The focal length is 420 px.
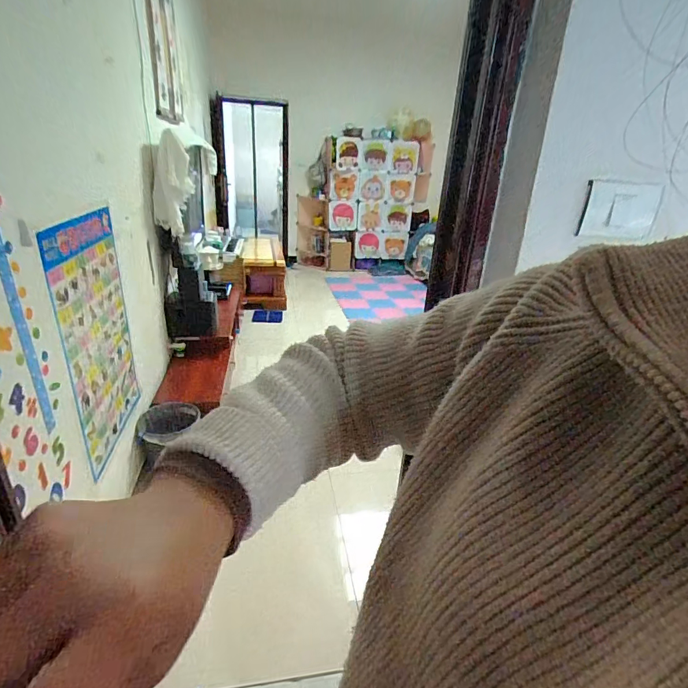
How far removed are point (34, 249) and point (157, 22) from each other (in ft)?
4.46

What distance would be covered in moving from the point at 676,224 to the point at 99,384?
4.843 feet

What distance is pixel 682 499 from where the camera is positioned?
153 millimetres

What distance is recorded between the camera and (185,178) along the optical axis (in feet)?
6.44

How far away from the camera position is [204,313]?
2273mm

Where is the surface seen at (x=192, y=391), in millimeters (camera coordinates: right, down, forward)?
(-854, 266, 2349)

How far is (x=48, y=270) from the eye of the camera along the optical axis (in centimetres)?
102.2

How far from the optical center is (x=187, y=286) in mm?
2189

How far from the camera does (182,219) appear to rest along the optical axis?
1.94 m

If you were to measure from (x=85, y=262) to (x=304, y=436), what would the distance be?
1.20m

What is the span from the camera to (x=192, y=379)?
2344 millimetres

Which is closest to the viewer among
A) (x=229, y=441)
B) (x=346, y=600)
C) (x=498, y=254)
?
(x=229, y=441)

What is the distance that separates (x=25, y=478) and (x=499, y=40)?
118.8cm

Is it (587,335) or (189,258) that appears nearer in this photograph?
(587,335)

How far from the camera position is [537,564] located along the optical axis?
0.17 meters

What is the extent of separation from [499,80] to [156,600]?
2.020 feet

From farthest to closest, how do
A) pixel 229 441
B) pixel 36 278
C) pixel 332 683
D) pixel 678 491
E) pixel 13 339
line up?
pixel 332 683
pixel 36 278
pixel 13 339
pixel 229 441
pixel 678 491

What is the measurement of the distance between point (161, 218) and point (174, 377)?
0.84 metres

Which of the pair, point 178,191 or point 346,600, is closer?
point 346,600

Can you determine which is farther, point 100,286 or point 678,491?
point 100,286

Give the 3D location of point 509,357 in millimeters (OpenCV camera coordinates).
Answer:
(87, 7, 219)

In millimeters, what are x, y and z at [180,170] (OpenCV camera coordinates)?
(-753, -795, 1910)

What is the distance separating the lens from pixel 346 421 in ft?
1.06
